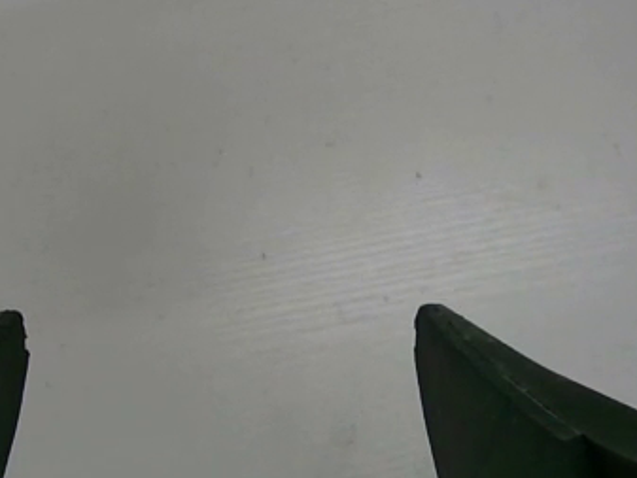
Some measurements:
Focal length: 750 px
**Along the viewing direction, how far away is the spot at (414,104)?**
Approximately 39.0 cm.

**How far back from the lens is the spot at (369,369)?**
Approximately 36.1 cm.

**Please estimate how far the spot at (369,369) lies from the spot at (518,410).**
Approximately 26.8 cm.

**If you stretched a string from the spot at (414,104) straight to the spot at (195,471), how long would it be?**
Approximately 21.2 cm.

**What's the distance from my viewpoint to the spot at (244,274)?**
Approximately 37.0 cm.

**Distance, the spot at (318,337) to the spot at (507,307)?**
Approximately 9.2 cm.

